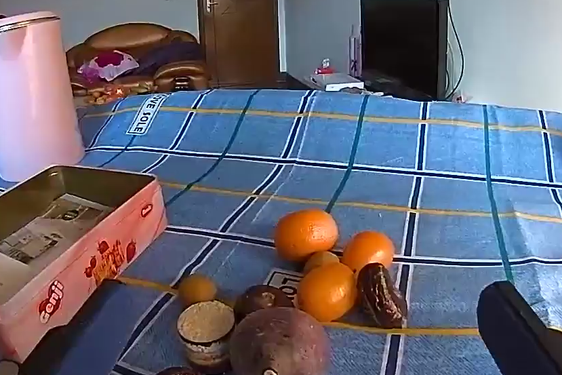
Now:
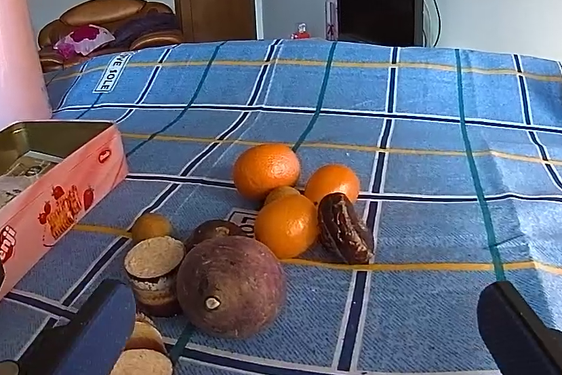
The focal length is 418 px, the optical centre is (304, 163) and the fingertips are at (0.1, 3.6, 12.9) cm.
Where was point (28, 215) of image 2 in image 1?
[75, 270]
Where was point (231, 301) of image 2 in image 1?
[284, 370]
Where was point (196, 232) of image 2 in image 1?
[243, 297]
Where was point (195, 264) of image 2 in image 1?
[250, 336]
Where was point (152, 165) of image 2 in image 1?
[191, 218]
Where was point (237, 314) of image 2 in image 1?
out of view
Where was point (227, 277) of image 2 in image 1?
[280, 348]
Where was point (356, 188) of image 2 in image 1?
[390, 254]
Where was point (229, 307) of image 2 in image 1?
out of view
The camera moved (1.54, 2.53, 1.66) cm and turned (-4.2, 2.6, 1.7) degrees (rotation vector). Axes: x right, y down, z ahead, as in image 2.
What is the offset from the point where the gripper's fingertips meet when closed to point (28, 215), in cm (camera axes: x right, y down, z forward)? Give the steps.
Same point in image 1: (75, 270)
Lens distortion: too large to triangulate
Estimated depth ≈ 22.8 cm
Right of the camera ≈ -18.1 cm
Down from the camera ≈ 3.4 cm
Offset = (right, down, depth) - fingertips = (-18.1, 3.4, 22.8) - (0.1, 3.6, 12.9) = (-18.2, -0.2, 9.9) cm
Would closing now pinch that exact spot? no
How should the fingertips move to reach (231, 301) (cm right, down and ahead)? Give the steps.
Same point in image 1: (284, 370)
Lens distortion: too large to triangulate
Estimated depth ≈ 16.5 cm
Right of the camera ≈ -3.0 cm
Down from the camera ≈ 5.7 cm
Offset = (right, down, depth) - fingertips = (-3.0, 5.7, 16.5) - (0.1, 3.6, 12.9) = (-3.1, 2.1, 3.6) cm
Would closing now pinch that exact spot? no
